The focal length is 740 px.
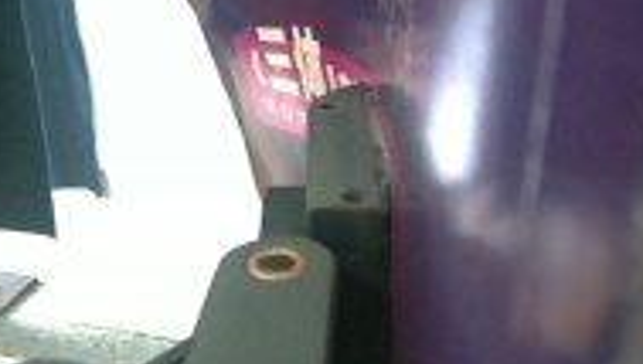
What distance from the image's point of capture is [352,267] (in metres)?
0.094

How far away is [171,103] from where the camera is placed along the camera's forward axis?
1944 millimetres

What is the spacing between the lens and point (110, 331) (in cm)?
161.5

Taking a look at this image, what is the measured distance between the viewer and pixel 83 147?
203.4cm

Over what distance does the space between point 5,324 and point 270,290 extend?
5.711ft

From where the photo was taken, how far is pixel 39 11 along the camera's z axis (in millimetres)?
1805

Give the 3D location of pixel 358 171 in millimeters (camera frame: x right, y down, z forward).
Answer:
(5, -1, 98)

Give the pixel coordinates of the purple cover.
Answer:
(505, 35)

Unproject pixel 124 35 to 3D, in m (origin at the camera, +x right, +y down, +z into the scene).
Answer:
(-0.502, -0.374, 1.868)

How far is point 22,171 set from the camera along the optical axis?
5.172 feet

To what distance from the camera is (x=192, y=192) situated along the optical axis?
2.064 meters

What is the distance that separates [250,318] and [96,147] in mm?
2061

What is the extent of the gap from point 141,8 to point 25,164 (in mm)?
504

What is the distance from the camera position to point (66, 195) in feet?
7.125
